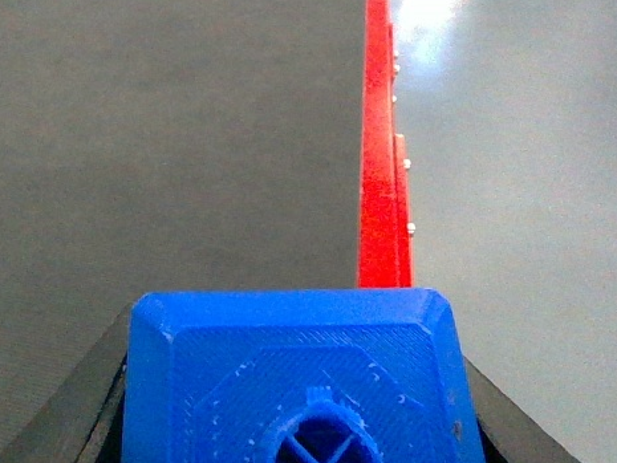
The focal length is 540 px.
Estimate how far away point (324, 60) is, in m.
0.646
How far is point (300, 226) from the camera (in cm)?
42.0
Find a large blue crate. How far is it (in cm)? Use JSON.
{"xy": [263, 392], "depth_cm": 6.4}
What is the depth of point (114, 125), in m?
0.525
